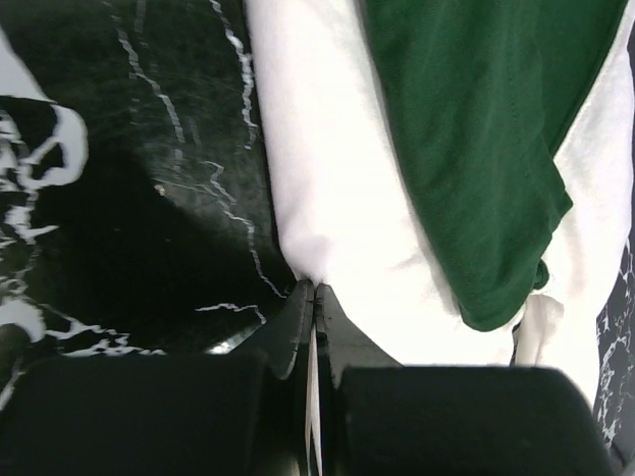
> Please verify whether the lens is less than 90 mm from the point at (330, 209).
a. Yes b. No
b
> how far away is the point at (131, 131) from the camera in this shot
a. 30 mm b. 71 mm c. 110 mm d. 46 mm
c
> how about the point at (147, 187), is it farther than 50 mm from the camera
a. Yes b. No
a
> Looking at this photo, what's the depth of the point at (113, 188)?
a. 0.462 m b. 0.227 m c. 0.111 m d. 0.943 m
c
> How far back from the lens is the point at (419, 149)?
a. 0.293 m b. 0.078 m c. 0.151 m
c
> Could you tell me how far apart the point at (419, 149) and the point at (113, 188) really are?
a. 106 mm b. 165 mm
a
